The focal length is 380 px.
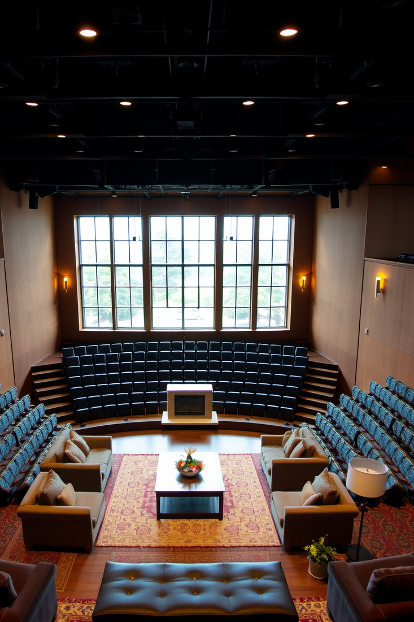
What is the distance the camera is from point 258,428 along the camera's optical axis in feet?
29.6

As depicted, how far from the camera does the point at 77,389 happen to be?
956 cm

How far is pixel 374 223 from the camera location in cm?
886

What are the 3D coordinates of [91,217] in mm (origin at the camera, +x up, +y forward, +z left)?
(2932, 11665, 3643)

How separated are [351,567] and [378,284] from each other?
622 cm

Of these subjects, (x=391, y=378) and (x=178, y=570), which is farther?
(x=391, y=378)

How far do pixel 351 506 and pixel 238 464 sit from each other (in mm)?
2702

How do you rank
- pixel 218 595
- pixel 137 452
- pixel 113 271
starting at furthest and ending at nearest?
pixel 113 271, pixel 137 452, pixel 218 595

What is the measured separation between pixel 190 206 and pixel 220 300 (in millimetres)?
3080

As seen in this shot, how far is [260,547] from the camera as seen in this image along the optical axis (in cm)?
511

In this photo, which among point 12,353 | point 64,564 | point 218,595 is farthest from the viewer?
point 12,353

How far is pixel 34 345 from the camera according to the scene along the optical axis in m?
10.4

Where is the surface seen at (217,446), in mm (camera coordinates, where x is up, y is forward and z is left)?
(-2760, 8096, -203)

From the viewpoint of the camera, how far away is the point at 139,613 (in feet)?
10.7

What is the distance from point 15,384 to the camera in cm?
946

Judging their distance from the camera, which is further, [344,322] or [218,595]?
[344,322]

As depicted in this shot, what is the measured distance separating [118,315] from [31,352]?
9.45 feet

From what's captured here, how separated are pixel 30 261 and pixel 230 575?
8833 mm

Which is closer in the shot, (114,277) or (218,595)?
(218,595)

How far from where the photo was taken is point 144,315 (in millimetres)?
12075

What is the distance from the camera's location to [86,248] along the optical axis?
38.9ft

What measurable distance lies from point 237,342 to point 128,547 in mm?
7206

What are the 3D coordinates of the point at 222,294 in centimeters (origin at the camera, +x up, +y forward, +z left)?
(56, 1217, -48)
